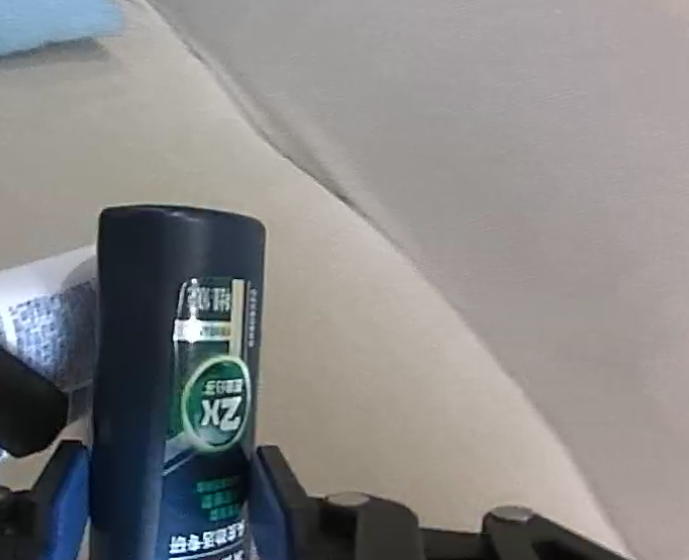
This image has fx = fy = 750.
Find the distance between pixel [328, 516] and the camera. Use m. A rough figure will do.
Somewhere near 0.10 meters.
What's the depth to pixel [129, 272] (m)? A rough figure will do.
Maybe 0.13 meters.
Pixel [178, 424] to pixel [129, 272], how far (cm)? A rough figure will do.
Looks like 3 centimeters.
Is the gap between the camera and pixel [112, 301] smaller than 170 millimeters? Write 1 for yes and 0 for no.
1
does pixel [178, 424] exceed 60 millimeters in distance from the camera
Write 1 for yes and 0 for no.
1
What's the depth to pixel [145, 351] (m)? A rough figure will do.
About 0.13 meters.
